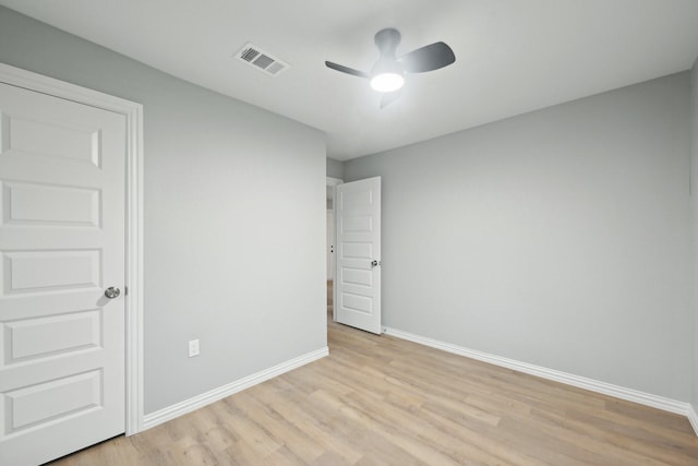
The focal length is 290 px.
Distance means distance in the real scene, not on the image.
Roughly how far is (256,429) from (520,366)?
2510 millimetres

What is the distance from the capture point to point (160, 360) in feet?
6.81

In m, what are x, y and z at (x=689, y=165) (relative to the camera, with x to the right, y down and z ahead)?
(2.53, -0.50, 2.14)

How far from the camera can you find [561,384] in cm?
261

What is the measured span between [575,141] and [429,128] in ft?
4.44

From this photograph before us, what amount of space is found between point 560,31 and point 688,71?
1322mm

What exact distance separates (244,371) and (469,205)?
9.33ft

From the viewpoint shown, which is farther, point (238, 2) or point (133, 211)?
point (133, 211)

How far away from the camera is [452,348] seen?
335cm

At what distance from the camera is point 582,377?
2553 millimetres

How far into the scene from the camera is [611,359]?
2.43 metres

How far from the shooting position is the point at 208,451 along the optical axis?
1.79m

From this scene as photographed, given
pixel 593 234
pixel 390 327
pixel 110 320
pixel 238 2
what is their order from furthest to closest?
pixel 390 327, pixel 593 234, pixel 110 320, pixel 238 2

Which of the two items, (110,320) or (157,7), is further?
(110,320)

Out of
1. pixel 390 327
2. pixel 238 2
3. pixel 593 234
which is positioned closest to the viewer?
pixel 238 2

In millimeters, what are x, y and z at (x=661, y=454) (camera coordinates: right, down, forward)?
(1917, 1358, 1768)

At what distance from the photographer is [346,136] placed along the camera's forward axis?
11.4 ft

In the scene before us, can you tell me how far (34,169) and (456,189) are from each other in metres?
3.49

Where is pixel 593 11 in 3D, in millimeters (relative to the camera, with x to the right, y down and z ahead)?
(1337, -1209, 1573)

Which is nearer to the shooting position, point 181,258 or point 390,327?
point 181,258

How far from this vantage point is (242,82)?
227 centimetres

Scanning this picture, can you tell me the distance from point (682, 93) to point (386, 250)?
3.00m

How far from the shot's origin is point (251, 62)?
6.64 ft
